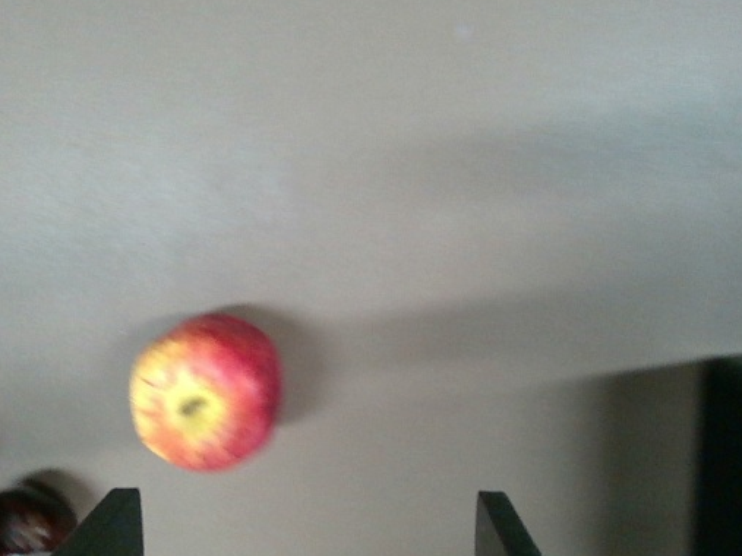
With the gripper as reference, the apple at pixel (204,394) sits to the left.
To line up on the apple at pixel (204,394), the camera view shows the gripper should go up.
Looking down the gripper's axis, the fingertips are behind the apple at pixel (204,394) by 8.5 centimeters.
